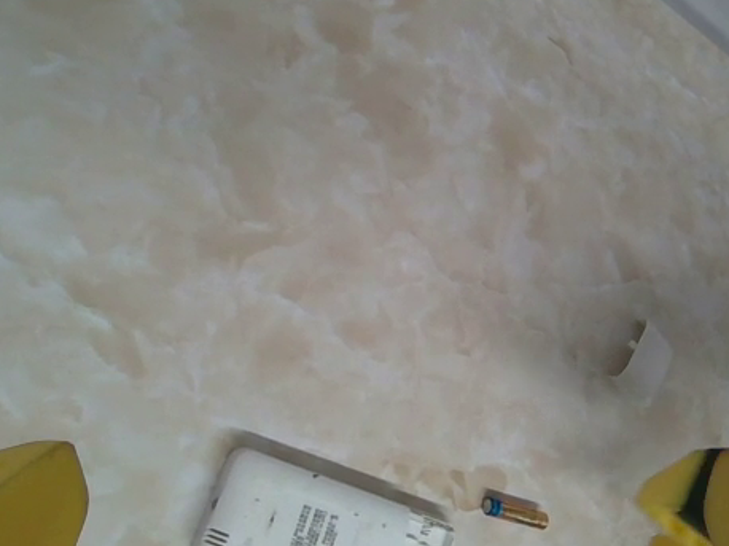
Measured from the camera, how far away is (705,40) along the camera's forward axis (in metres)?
0.54

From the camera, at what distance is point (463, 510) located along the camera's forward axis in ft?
1.14

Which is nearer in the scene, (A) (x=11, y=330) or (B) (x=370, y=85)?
(A) (x=11, y=330)

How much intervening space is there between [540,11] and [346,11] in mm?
162

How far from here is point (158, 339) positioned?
289 mm

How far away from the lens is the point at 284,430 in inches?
12.19

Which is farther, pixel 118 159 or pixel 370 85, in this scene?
pixel 370 85

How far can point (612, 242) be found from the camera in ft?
1.44

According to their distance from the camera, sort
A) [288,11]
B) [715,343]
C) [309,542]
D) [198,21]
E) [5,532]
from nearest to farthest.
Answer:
[5,532] → [309,542] → [198,21] → [288,11] → [715,343]

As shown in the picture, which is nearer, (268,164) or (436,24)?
(268,164)

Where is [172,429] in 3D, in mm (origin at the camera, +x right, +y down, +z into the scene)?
(-86, 70, 286)

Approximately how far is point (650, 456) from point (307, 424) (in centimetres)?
25.1

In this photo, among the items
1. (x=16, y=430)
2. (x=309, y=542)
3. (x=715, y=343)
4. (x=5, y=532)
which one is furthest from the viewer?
(x=715, y=343)

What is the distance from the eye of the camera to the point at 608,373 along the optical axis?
0.42 m

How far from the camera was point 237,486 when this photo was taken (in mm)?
282

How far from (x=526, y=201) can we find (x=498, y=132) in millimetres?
48

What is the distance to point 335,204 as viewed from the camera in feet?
1.12

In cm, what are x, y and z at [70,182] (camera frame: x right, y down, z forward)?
(-13.1, -4.1, 28.2)

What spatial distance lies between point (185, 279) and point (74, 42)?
122 mm

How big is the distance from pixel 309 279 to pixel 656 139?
1.047 ft

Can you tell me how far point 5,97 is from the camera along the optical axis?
0.903ft

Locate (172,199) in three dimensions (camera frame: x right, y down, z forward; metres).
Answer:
(-0.091, -0.035, 0.302)

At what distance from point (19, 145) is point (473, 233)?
0.800ft
